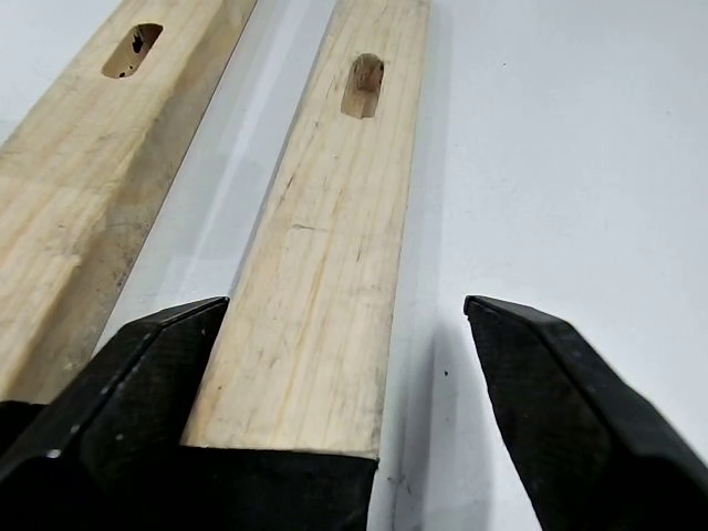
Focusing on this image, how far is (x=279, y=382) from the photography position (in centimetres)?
7.0

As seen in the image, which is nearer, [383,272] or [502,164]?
[383,272]

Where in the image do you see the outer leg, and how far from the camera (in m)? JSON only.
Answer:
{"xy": [333, 210], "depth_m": 0.092}

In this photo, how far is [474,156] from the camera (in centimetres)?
13.4

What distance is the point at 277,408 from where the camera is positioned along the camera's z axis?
0.067 m

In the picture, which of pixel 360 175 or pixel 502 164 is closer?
pixel 360 175

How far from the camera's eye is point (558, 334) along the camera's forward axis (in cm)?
6.5

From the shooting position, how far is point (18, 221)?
8.2 centimetres

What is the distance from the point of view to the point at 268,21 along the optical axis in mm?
161

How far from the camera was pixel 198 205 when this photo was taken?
11.7cm

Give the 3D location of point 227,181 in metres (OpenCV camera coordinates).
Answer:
(-0.045, -0.037, 0.121)

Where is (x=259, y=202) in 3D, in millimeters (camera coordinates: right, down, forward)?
(-33, -29, 119)

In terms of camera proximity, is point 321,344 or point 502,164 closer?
point 321,344

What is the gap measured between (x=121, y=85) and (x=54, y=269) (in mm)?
66

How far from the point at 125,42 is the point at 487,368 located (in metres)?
0.158

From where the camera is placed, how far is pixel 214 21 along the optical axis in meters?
0.128

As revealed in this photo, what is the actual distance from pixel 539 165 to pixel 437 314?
0.263 ft

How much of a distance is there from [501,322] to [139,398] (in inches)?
2.99
